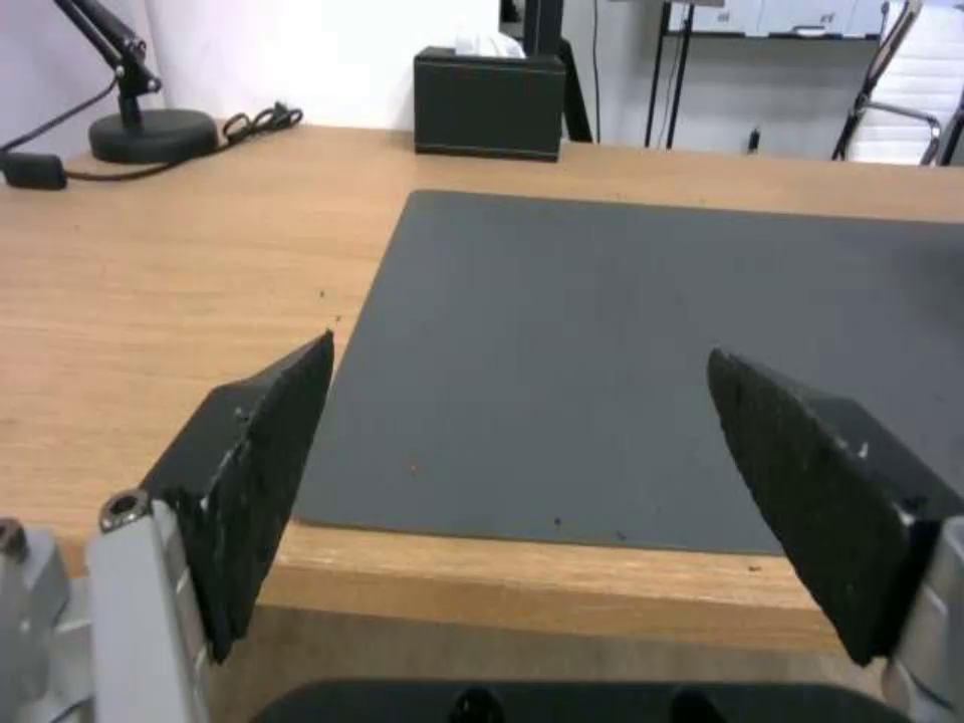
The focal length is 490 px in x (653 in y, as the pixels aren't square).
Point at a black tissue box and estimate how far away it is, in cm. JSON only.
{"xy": [480, 106], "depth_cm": 64.9}
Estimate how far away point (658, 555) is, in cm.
21.2
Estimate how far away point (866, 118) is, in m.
2.054
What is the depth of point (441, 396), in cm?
28.3
